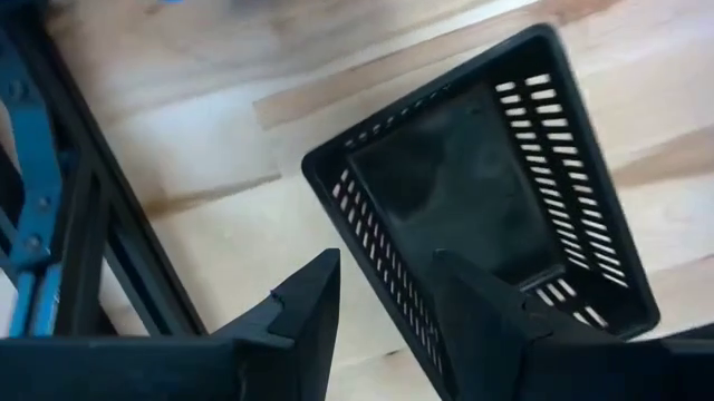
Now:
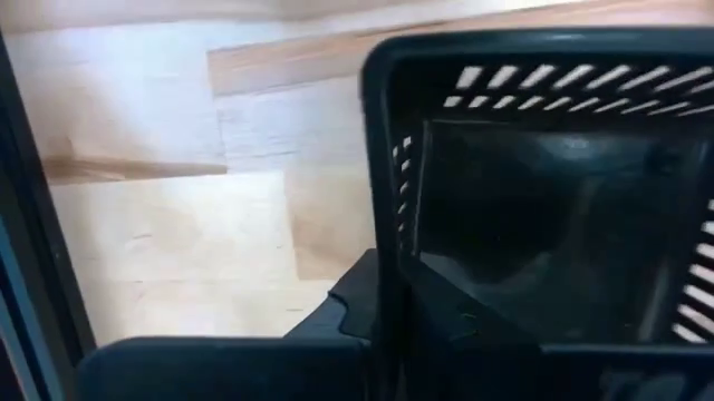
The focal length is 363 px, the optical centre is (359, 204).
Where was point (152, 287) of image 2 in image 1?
[233, 281]
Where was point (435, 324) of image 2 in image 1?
on the gripper
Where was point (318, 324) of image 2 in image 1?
on the gripper
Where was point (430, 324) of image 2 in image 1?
on the gripper
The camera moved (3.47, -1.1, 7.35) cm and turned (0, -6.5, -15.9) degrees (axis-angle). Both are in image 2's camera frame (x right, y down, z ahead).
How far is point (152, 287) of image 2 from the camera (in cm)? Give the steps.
In image 1: (233, 281)
Lens distortion: small
With the camera's turn undone = (233, 281) rotated by (0, 6.5, 15.9) degrees = (262, 248)
Shift in x = 262 - 152 = 110 px
Pixels from centre = 262 - 359 = -97 px
Depth = (focal length * move right - pixels from centre * move ahead) / shift = (363 * 3.47 - (-97) * 7.35) / 110 = (1259.61 - (-712.95)) / 110 = 1972.56 / 110 = 17.9 cm
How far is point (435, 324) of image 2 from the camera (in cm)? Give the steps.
In image 1: it moves with the camera, so can't triangulate
Depth: about 6.4 cm
